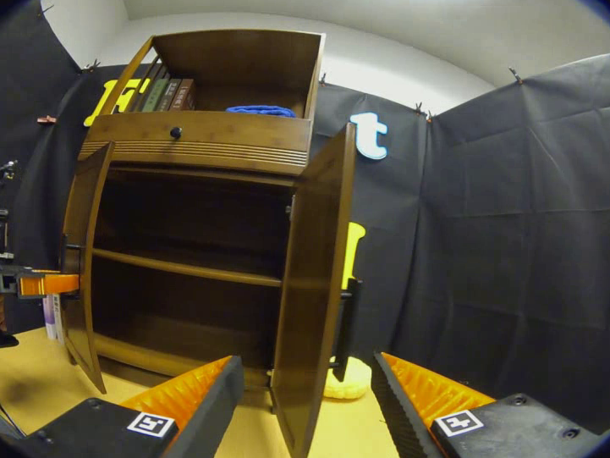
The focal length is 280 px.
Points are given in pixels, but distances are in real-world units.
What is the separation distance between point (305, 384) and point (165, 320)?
75.4cm

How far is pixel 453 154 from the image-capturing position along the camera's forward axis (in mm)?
1089

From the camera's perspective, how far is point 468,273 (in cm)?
89.1

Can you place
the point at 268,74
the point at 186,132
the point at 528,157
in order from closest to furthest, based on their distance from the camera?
the point at 186,132 < the point at 528,157 < the point at 268,74

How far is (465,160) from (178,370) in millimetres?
1336

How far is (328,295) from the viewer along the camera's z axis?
0.246m

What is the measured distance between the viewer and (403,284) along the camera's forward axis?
1.206 m

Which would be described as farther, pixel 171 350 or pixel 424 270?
pixel 424 270

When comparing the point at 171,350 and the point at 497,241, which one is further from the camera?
the point at 497,241

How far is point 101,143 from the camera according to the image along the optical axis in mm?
484

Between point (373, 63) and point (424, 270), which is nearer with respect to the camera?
point (424, 270)

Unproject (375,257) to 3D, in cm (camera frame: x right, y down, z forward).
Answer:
(31.8, 14.7, 118.9)

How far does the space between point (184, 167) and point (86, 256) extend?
342mm

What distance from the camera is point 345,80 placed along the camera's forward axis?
131.4cm

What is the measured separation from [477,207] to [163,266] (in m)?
1.065

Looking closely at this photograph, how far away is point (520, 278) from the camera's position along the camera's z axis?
0.664 m

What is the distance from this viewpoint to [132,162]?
0.496 m

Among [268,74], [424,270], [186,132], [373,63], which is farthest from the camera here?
[373,63]

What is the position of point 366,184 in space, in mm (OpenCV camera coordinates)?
(282, -229, 1200)

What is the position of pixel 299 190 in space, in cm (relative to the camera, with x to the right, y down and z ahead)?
(-1.1, -7.9, 49.0)

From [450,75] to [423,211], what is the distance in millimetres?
1412

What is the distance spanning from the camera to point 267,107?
64.1cm

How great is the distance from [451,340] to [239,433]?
85.6 centimetres
